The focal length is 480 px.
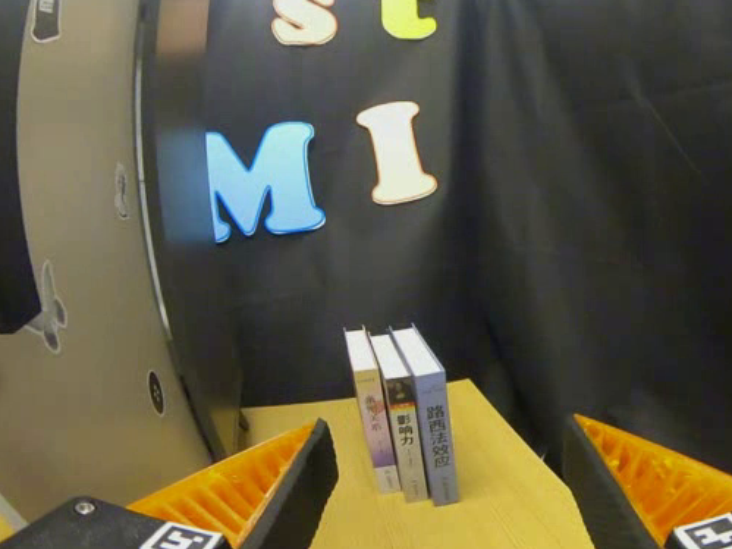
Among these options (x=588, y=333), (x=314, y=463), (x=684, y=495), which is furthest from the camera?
(x=588, y=333)

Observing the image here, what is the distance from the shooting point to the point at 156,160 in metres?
0.40

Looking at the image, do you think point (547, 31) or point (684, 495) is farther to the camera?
point (547, 31)

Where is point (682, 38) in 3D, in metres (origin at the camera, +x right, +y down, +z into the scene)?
(0.527, -0.444, 0.559)

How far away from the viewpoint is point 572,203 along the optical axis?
37.01 inches

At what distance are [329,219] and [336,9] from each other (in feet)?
2.24

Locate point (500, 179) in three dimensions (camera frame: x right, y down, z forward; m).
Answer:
(0.333, -0.264, 1.100)

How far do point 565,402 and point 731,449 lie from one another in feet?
1.45

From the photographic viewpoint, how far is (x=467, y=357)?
118.1cm

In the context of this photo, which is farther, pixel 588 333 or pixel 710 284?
pixel 588 333

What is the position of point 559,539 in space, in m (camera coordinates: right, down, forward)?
(0.206, 0.366, 0.438)

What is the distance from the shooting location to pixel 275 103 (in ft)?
3.58

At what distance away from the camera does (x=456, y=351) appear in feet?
3.86

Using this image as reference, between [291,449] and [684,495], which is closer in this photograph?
[684,495]

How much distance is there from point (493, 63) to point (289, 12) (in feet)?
1.96

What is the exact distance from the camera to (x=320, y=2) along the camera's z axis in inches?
43.67

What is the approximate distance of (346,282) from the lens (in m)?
1.13

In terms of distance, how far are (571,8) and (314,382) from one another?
118.5 centimetres

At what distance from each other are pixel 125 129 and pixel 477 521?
2.017 ft

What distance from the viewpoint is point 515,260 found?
42.42 inches

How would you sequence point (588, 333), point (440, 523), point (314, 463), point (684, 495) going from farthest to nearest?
1. point (588, 333)
2. point (440, 523)
3. point (314, 463)
4. point (684, 495)

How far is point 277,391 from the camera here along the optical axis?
110.7 centimetres

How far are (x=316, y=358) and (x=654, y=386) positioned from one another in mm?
757
